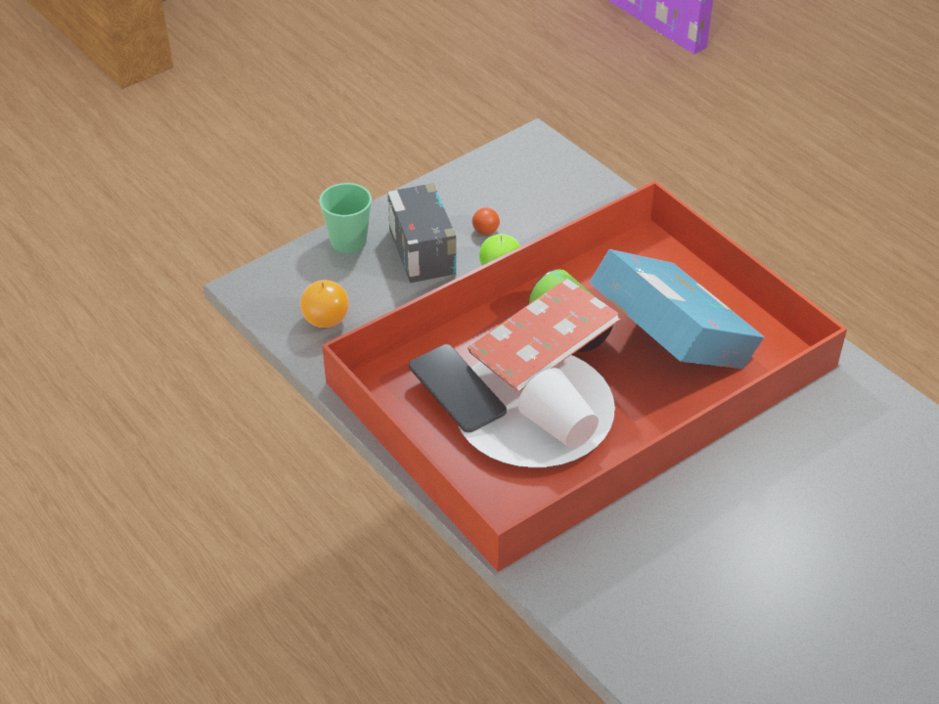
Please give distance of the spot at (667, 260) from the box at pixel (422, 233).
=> About 1.2 feet.
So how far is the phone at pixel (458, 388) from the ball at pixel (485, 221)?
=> About 1.1 feet.
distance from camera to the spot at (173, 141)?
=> About 11.6 feet.
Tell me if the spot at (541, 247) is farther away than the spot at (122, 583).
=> Nope.
